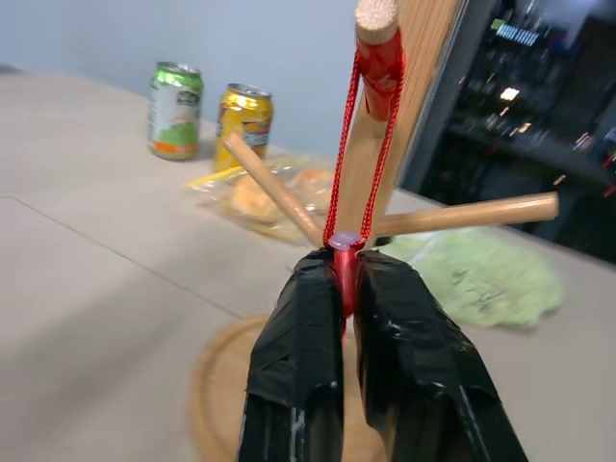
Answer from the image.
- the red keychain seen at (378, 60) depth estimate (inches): 3.4
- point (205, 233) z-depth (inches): 15.3
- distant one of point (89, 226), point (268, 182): point (89, 226)
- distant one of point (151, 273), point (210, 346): point (151, 273)
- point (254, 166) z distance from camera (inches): 6.7
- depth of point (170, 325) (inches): 10.6
